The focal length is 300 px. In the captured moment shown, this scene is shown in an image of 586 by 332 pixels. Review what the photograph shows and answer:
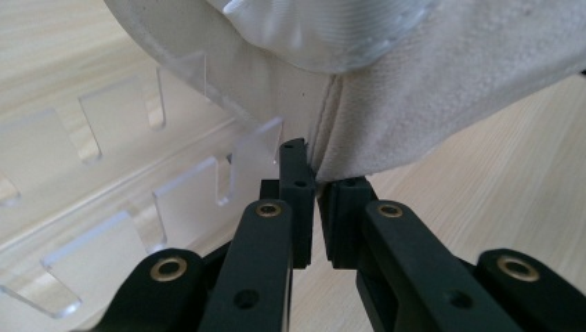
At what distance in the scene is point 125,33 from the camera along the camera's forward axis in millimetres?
274

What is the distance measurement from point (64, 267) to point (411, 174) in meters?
0.212

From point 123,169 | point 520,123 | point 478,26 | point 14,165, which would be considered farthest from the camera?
point 520,123

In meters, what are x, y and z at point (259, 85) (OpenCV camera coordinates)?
(-0.017, -0.043, 0.159)

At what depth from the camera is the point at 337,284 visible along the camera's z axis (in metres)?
0.171

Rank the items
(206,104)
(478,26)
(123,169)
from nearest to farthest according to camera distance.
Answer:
(478,26), (123,169), (206,104)

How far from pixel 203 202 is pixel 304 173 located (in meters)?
0.069

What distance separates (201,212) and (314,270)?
0.074m

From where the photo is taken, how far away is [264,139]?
5.63 inches

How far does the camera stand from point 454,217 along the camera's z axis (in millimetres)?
210

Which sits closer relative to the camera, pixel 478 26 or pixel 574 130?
pixel 478 26

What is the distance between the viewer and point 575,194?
0.242m

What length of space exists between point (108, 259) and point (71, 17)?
274 mm

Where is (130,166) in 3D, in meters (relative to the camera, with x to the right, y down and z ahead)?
(-0.101, 0.001, 0.186)

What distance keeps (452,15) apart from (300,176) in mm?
60

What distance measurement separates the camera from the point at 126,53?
0.850 feet

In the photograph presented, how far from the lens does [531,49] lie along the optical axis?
7.1cm

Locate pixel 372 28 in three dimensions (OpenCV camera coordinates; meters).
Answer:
(0.019, -0.032, 0.070)

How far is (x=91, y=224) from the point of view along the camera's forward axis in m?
0.169

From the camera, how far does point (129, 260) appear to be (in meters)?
0.125

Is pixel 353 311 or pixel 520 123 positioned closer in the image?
pixel 353 311

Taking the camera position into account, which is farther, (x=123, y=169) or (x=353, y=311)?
(x=123, y=169)

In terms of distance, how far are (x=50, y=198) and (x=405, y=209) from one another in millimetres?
181
